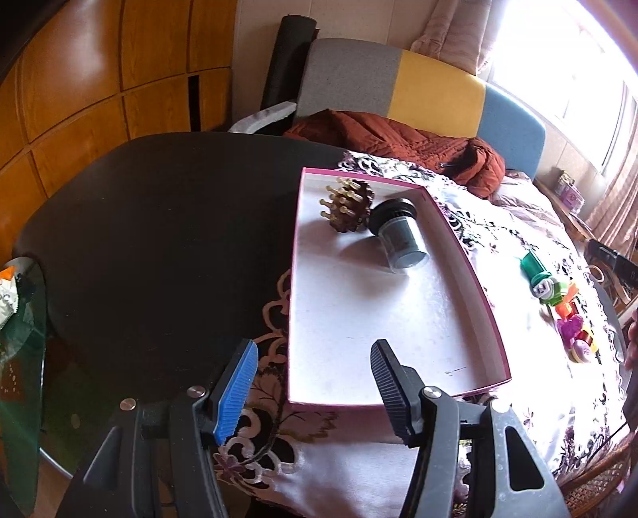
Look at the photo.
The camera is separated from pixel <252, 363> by 10.5 cm.
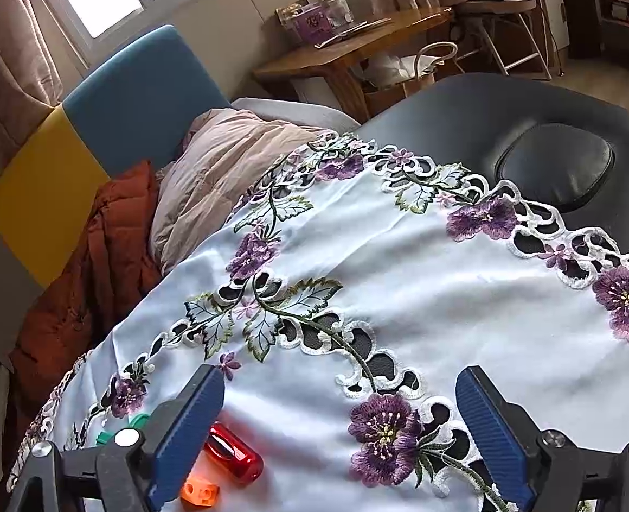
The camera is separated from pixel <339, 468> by 17.5 cm.
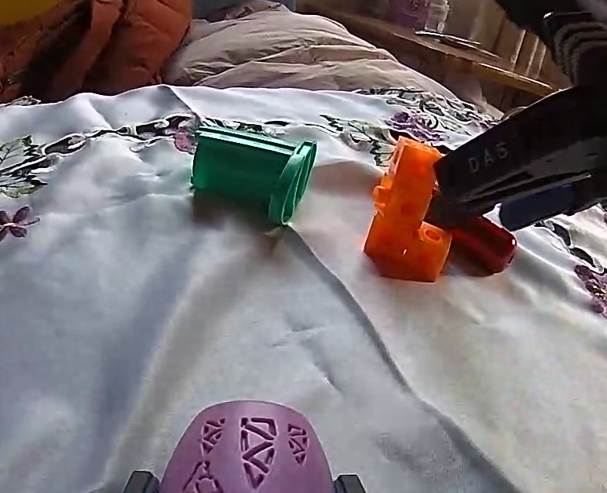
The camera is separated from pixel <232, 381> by 15.0 cm.
